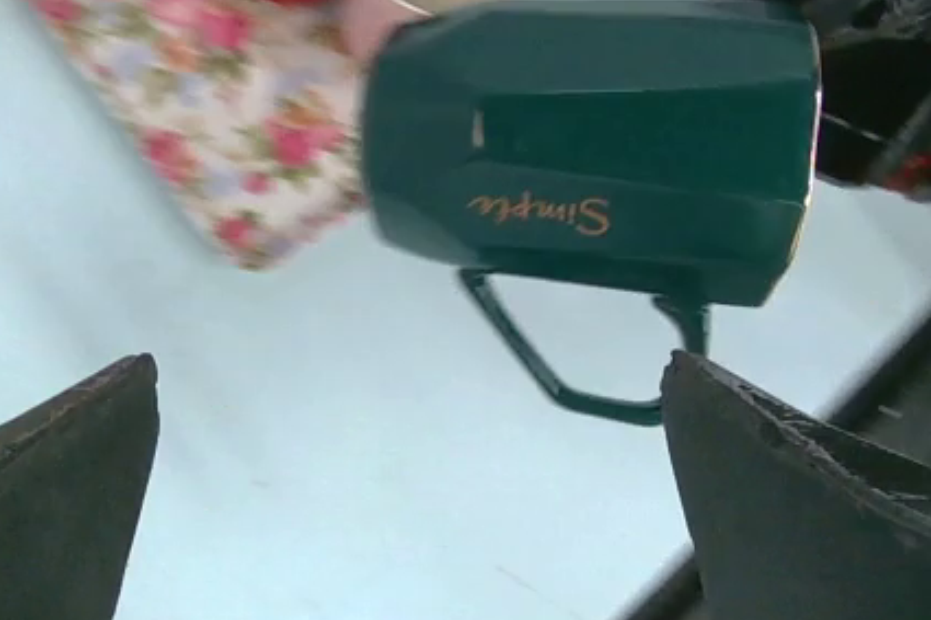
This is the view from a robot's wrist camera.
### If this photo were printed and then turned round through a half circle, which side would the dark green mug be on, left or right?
left

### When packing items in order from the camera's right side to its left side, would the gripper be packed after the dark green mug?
yes

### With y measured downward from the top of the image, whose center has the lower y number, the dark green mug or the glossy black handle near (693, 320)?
the dark green mug

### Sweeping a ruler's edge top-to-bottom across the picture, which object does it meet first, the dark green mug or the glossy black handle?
the dark green mug

